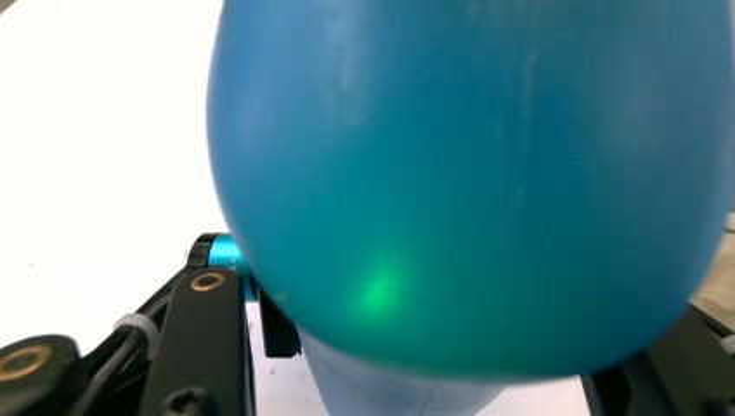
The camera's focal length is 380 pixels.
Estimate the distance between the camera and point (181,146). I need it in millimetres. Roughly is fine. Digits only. 281
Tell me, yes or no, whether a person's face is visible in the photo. No, no face is visible.
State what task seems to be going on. A gripper seems to be grasping or handling a rounded blue object.
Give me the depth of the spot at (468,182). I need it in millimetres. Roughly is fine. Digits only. 55
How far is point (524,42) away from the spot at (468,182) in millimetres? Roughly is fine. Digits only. 20
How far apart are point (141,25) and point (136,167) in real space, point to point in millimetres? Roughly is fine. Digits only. 190
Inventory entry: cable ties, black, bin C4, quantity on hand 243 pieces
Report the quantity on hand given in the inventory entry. The quantity on hand is 243 pieces.
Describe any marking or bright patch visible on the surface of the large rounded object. It has a glowing green spot on its lower part.
